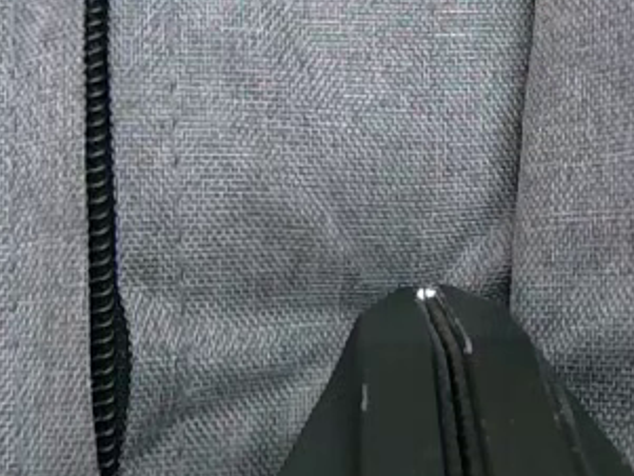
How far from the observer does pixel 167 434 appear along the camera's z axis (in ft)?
0.299

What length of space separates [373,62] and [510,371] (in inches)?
1.78

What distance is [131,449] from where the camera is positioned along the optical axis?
0.294 ft

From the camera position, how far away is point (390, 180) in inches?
3.97

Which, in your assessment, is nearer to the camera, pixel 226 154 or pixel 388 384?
pixel 388 384

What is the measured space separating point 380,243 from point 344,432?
0.034 meters

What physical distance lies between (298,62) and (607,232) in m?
0.042

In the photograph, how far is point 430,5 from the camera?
106 mm

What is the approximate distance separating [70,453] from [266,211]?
0.034 metres

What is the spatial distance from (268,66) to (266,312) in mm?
30

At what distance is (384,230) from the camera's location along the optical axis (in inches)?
3.95

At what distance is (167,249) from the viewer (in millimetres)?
95

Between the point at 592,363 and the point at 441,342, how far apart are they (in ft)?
0.074

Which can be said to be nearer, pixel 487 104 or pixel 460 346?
pixel 460 346

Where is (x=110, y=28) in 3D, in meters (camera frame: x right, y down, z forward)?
(-0.025, -0.025, 0.101)

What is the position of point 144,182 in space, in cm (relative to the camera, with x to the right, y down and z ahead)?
(-2.0, -0.6, 9.5)

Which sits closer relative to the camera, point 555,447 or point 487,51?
point 555,447

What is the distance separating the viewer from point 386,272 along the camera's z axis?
0.329ft

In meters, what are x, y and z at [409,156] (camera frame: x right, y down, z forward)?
(0.011, -0.010, 0.102)

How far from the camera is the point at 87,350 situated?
90 millimetres

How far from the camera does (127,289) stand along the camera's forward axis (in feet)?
0.305
